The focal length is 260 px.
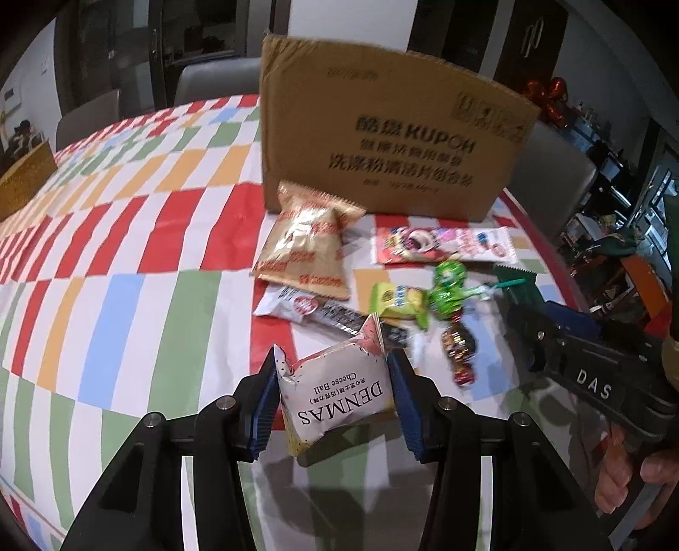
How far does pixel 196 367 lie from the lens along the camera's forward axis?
13.6 cm

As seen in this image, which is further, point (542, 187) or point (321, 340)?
point (542, 187)

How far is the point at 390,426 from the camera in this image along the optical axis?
132 mm

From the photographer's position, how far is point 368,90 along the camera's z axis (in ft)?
0.443

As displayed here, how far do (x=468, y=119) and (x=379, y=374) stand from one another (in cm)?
19.2

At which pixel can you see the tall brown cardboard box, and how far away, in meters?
(382, 144), 0.172 meters

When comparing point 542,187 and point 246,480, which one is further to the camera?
point 542,187

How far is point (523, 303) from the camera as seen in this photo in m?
0.151

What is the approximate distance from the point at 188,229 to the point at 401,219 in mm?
196

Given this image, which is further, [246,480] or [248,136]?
[248,136]

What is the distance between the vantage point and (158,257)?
7.03 inches

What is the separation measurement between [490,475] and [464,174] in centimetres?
23.8

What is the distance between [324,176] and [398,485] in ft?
0.715

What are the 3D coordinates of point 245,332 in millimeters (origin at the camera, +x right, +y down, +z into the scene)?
(-57, 28, 154)

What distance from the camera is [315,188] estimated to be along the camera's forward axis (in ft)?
0.660

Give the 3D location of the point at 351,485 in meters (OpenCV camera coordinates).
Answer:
(0.008, 0.105, 0.110)

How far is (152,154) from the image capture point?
0.286m

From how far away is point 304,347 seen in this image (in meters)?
0.155
